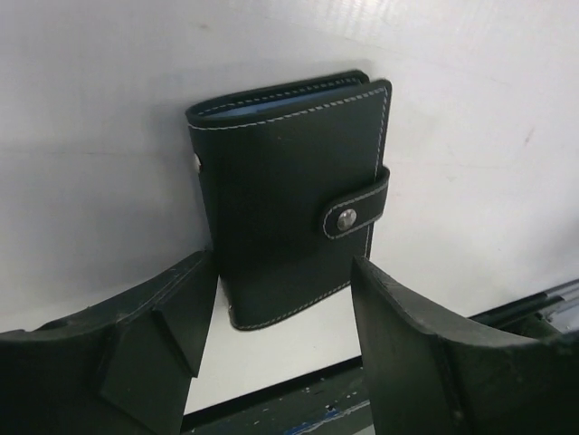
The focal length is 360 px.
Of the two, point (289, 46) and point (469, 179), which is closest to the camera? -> point (289, 46)
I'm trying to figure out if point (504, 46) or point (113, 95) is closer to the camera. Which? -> point (113, 95)
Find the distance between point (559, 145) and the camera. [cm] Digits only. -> 25
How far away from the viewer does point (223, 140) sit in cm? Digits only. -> 11
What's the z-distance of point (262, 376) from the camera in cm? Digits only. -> 23
